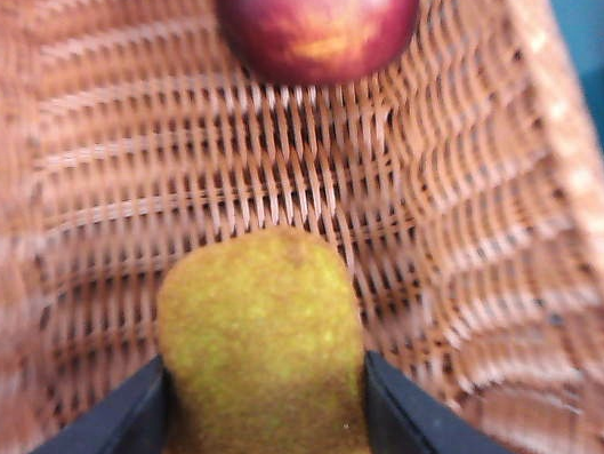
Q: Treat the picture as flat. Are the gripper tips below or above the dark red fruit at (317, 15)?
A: below
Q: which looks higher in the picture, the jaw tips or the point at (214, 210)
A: the point at (214, 210)
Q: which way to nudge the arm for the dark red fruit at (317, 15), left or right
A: right
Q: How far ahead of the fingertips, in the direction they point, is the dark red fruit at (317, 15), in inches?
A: roughly 2.4 in
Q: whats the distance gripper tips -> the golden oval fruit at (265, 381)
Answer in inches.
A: roughly 0.8 in
